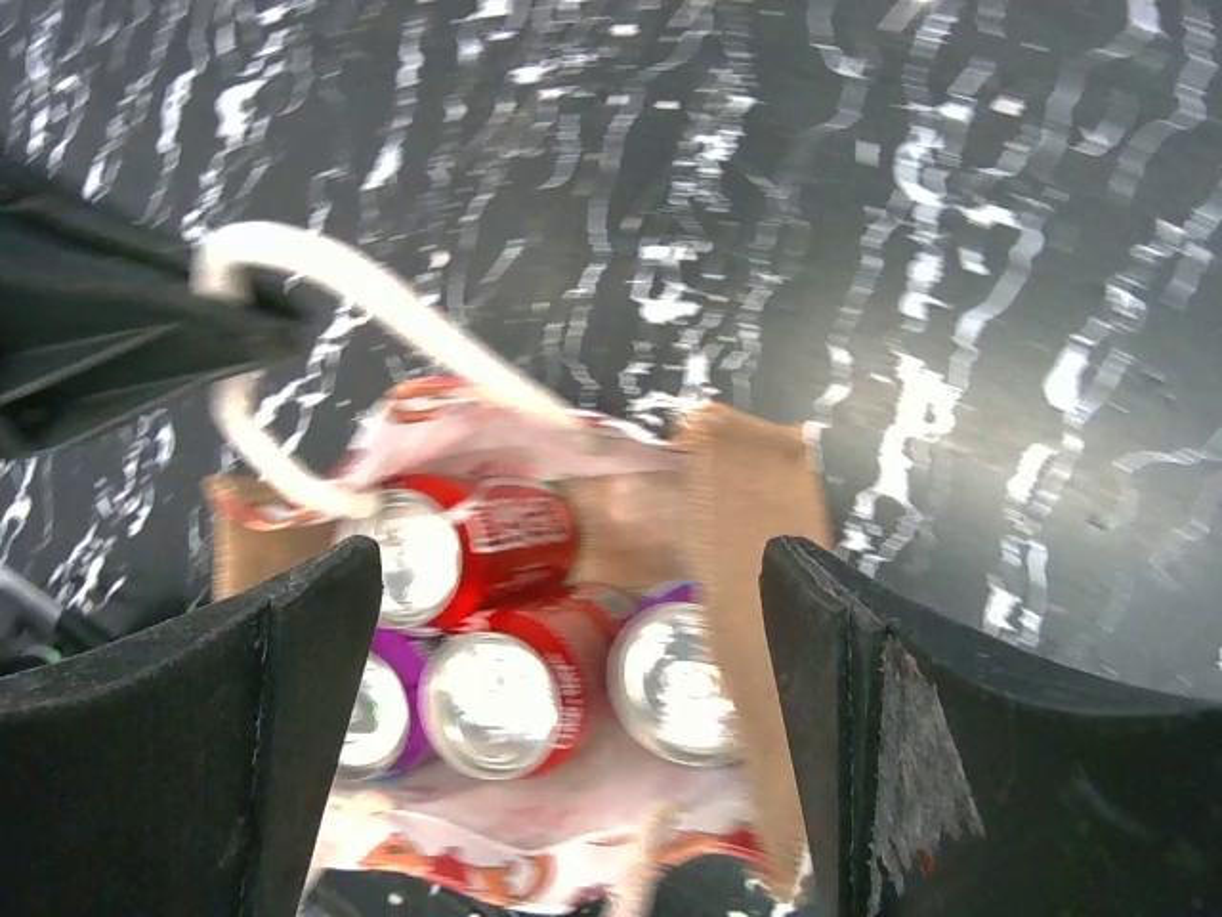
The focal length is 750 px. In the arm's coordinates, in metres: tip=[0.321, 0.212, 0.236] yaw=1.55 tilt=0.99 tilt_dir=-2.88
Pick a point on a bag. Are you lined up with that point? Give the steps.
Bag: at (722, 514)
Spot straight below the gripper: (762, 523)
Offset right in the image ~ 0.013 m (as if seen from straight overhead; perspective puts the point's pixel left of the landing spot)
Offset up in the image ~ 0.006 m
Image right, in the arm's axes = (cos(yaw), sin(yaw)) = (cos(1.55), sin(1.55)) = (0.021, 1.000)
Image up, in the arm's axes = (-sin(yaw), cos(yaw)) = (-1.000, 0.021)
Move = offset right * image right + offset up * image up = 0.013 * (0.021, 1.000) + 0.006 * (-1.000, 0.021) = (-0.006, 0.013) m
Target = tip + move = (0.321, 0.212) + (-0.006, 0.013) = (0.315, 0.225) m
Distance to move = sqrt((-0.006)**2 + 0.013**2) = 0.014 m
Lined up (within 0.02 m)? 0.014 < 0.02, so yes
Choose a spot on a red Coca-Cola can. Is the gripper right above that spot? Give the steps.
Red Coca-Cola can: at (472, 545)
Spot straight below the gripper: (762, 523)
Offset right in the image ~ -0.091 m
Offset up in the image ~ -0.007 m
Image right, in the arm's axes = (cos(yaw), sin(yaw)) = (cos(1.55), sin(1.55)) = (0.021, 1.000)
Image up, in the arm's axes = (-sin(yaw), cos(yaw)) = (-1.000, 0.021)
Move = offset right * image right + offset up * image up = -0.091 * (0.021, 1.000) + (-0.007) * (-1.000, 0.021) = (0.005, -0.091) m
Target = tip + move = (0.321, 0.212) + (0.005, -0.091) = (0.326, 0.121) m
Distance to move = sqrt(0.005**2 + (-0.091)**2) = 0.091 m
Lined up (within 0.02 m)? 0.091 >= 0.02, so no
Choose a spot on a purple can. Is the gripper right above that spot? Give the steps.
Purple can: at (384, 740)
Spot straight below the gripper: (762, 523)
Offset right in the image ~ -0.127 m
Offset up in the image ~ -0.083 m
Image right, in the arm's axes = (cos(yaw), sin(yaw)) = (cos(1.55), sin(1.55)) = (0.021, 1.000)
Image up, in the arm's axes = (-sin(yaw), cos(yaw)) = (-1.000, 0.021)
Move = offset right * image right + offset up * image up = -0.127 * (0.021, 1.000) + (-0.083) * (-1.000, 0.021) = (0.080, -0.129) m
Target = tip + move = (0.321, 0.212) + (0.080, -0.129) = (0.401, 0.083) m
Distance to move = sqrt(0.080**2 + (-0.129)**2) = 0.152 m
Lined up (within 0.02 m)? 0.152 >= 0.02, so no
